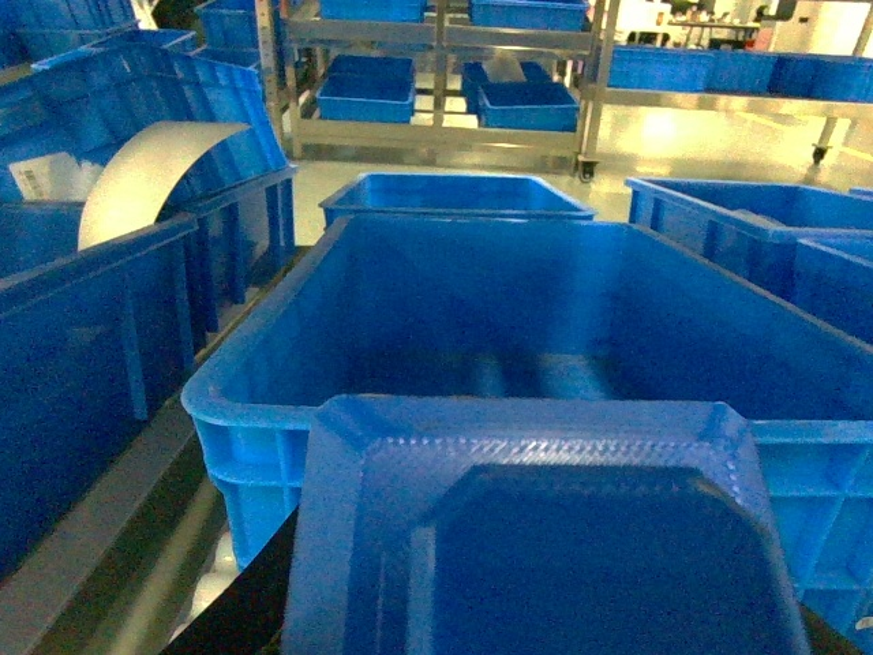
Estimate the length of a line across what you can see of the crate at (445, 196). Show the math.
Physical size: about 33.8 cm
Endpoints: (325, 200), (565, 194)
Apparent size = sqrt((565 - 325)^2 + (200 - 194)^2) = 240 px
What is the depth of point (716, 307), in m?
0.408
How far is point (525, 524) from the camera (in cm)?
6.6
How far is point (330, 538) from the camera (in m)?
0.073
